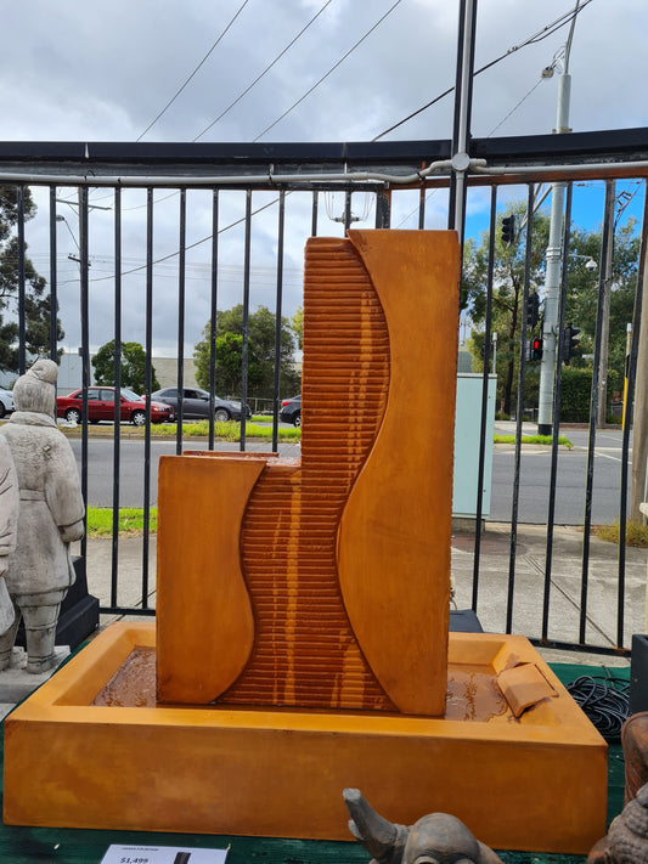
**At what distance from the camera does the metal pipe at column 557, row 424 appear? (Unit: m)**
about 2.68 m

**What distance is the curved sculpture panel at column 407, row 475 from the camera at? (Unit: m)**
about 1.73 m

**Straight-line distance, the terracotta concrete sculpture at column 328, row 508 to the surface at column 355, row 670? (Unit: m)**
about 0.36 m

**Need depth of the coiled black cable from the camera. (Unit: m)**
about 2.26 m

